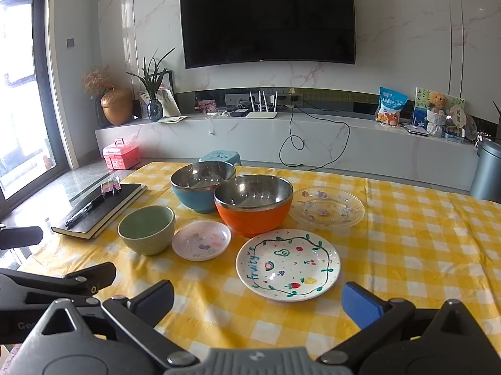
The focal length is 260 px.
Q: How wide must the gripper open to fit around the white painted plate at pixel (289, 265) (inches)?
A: The white painted plate at pixel (289, 265): about 5.7 inches.
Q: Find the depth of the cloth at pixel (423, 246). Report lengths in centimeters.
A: Its depth is about 38.2 centimeters.
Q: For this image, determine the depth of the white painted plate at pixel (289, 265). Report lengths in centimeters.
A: About 36.5 centimeters from the camera.
